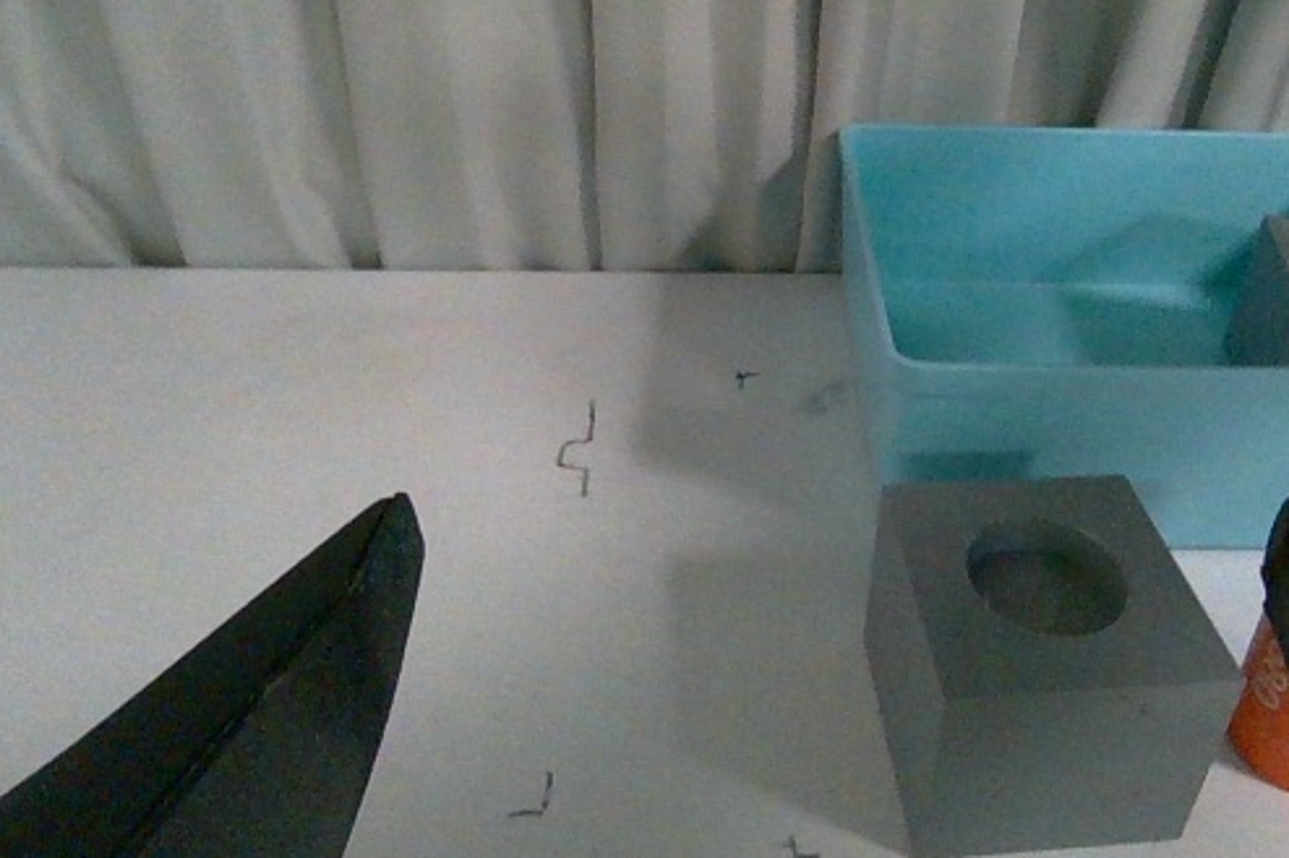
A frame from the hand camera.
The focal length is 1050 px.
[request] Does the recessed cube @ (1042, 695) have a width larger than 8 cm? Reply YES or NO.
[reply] YES
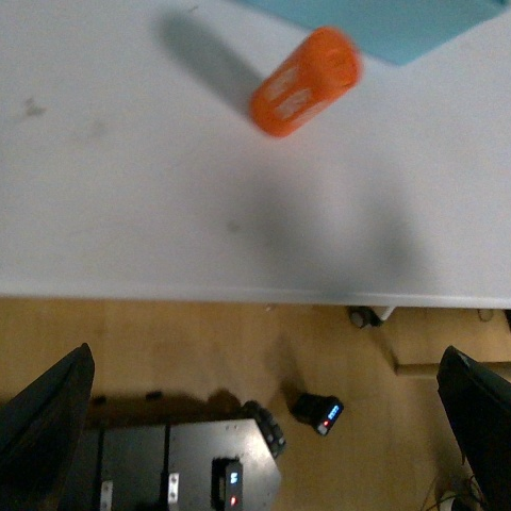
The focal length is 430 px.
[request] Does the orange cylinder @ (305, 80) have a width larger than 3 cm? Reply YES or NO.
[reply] YES
